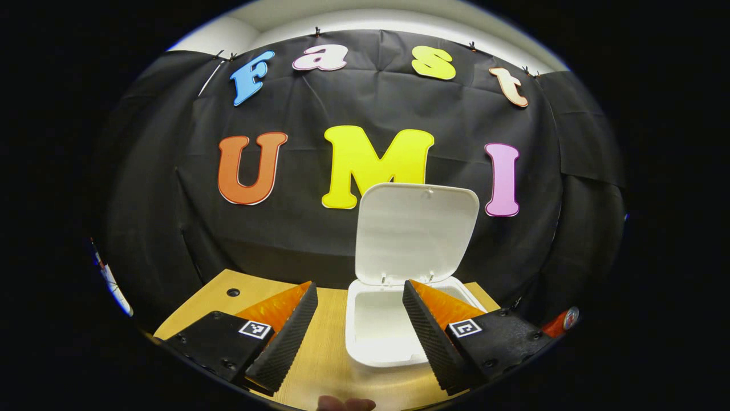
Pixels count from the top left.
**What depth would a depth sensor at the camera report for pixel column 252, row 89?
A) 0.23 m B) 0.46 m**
B

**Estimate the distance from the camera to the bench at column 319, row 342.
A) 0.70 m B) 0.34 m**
B

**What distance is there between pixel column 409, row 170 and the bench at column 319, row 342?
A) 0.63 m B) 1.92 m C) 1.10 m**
A

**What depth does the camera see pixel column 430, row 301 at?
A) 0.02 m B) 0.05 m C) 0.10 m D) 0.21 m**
C

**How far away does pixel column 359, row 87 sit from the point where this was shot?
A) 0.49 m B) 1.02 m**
A

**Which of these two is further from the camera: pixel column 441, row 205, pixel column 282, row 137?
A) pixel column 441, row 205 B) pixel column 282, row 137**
B

